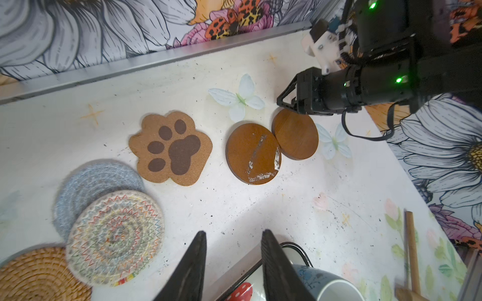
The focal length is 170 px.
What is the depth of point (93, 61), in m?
0.29
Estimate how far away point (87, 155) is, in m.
0.25
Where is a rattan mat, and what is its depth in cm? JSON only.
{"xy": [38, 276], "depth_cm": 19.4}
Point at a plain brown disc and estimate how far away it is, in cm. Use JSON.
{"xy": [296, 134], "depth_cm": 35.5}
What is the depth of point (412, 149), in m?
0.47
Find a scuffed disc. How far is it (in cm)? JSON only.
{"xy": [251, 153], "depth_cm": 31.1}
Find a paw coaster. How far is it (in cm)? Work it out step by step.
Pixel: (172, 149)
Edges: (153, 182), (185, 113)
Span in the image = √((185 - 153)² + (182 - 113)²) = 76 px
Real span ≈ 11.7 cm
Depth = focal length · real span / span in the image = 170 · 11.7 / 76 = 26.2 cm
